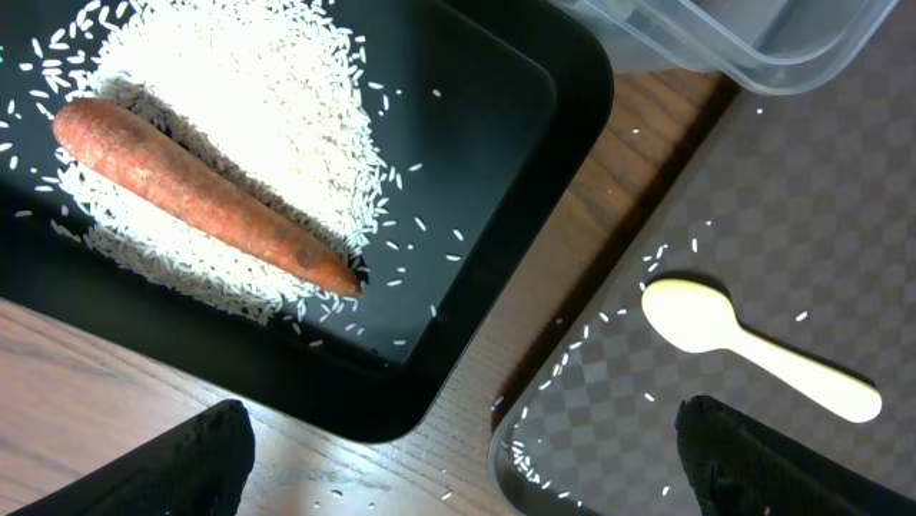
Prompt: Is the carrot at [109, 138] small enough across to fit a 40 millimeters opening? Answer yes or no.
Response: Yes

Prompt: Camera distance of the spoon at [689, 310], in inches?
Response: 9.3 inches

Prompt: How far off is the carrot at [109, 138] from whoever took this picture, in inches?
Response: 6.6 inches

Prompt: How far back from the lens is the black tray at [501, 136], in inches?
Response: 8.1 inches

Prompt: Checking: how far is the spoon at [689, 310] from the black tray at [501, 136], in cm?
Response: 13.1 centimeters

